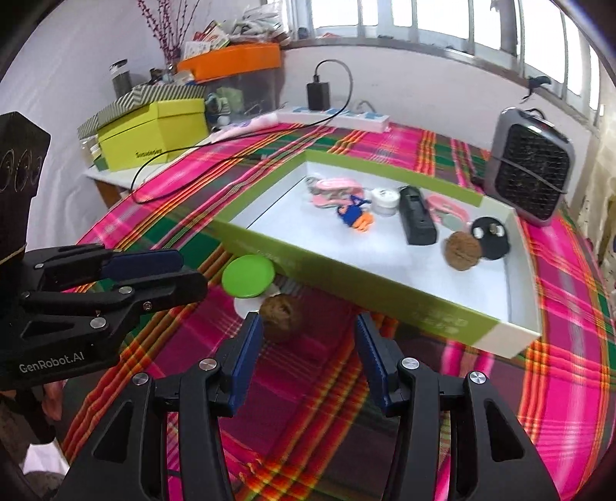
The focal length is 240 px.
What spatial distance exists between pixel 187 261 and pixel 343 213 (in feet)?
0.467

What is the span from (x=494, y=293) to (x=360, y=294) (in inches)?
4.63

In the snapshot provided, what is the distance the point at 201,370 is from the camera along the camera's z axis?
72mm

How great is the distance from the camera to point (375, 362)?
0.270 ft

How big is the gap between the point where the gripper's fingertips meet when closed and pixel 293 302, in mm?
15

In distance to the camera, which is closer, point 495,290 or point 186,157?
point 495,290

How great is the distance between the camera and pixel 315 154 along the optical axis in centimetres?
24.8

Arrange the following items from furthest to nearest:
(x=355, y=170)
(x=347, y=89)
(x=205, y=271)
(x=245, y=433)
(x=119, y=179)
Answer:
(x=347, y=89)
(x=119, y=179)
(x=355, y=170)
(x=205, y=271)
(x=245, y=433)

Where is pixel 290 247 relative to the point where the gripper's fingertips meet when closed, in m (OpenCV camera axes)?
(-0.011, -0.043, 0.014)

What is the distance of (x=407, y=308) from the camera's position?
126 millimetres

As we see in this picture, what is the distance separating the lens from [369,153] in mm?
318

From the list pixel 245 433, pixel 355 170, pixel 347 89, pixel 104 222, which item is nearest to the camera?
pixel 245 433

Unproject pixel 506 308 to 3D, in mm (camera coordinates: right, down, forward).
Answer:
(157, 39, 132)

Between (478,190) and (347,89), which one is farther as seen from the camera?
(347,89)

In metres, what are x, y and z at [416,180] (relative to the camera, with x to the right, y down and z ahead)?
(0.110, -0.077, 0.208)

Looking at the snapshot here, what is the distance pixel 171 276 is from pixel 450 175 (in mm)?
343

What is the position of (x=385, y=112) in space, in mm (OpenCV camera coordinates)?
(204, -374, 499)

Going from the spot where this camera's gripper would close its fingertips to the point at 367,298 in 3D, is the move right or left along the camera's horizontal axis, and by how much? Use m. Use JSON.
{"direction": "right", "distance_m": 0.036}

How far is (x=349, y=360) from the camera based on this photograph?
0.127 meters

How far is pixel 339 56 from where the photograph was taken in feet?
1.450

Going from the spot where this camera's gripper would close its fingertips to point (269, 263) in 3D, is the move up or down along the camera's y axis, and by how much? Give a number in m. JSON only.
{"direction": "up", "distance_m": 0.033}

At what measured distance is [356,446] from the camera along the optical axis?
0.092 m

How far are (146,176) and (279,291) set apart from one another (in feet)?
1.247

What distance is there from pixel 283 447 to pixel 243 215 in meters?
0.174

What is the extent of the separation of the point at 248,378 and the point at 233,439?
0.177 feet

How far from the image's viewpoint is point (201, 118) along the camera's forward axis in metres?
0.423

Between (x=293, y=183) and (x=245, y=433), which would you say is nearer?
(x=245, y=433)
